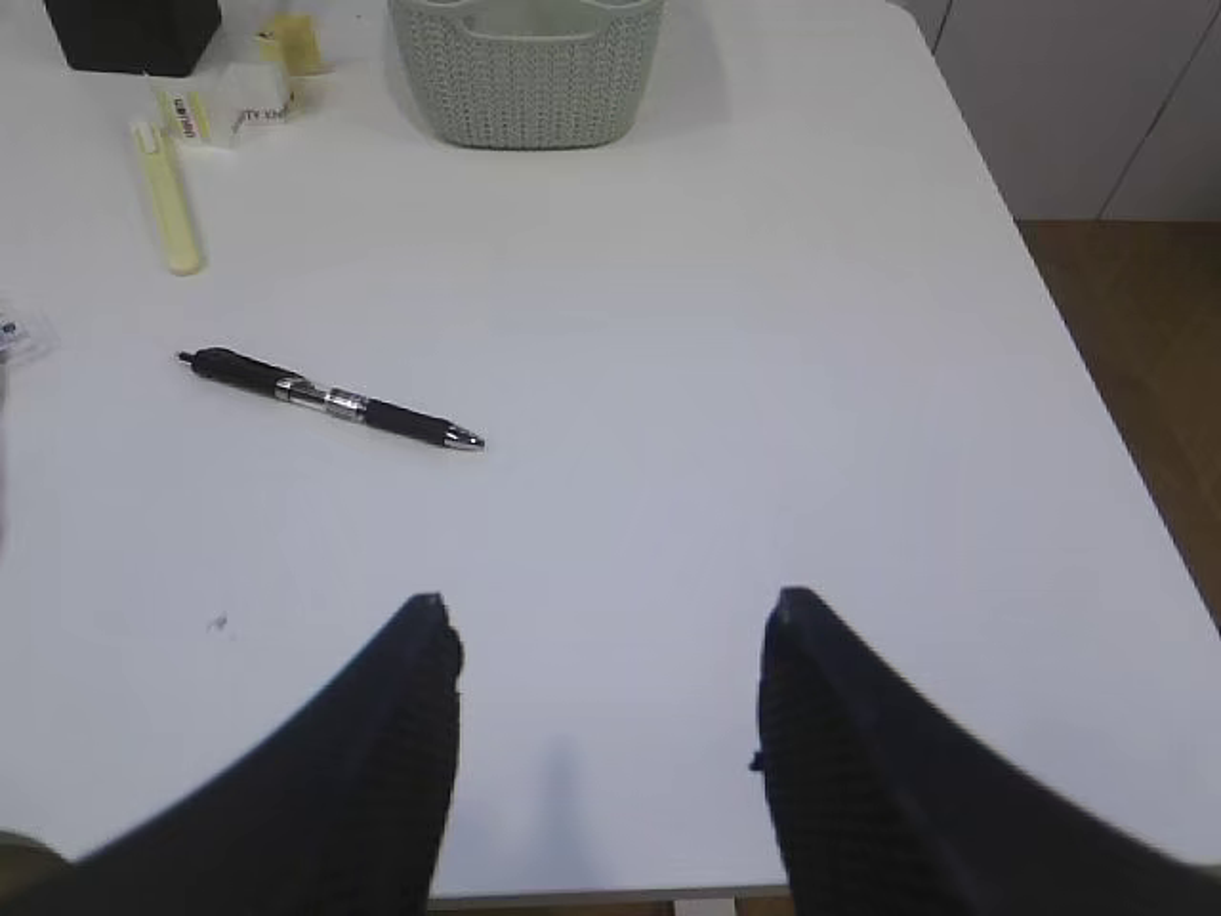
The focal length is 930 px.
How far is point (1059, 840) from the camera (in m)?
0.067
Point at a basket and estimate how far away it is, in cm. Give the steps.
Location: (506, 75)
Edges: (407, 74), (647, 74)
Apparent span = 647 − 407 = 240 px
Actual span ≈ 13.3 cm
Depth = focal length × actual span / apparent span = 930 × 13.3 / 240 = 51.5 cm
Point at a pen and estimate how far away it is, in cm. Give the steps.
Location: (218, 363)
Edges: (183, 353), (484, 445)
Apparent span = √((484 − 183)² + (445 − 353)²) = 315 px
Actual span ≈ 14.7 cm
Depth = focal length × actual span / apparent span = 930 × 14.7 / 315 = 43.4 cm
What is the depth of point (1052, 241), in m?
1.667
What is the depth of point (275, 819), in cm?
7.0
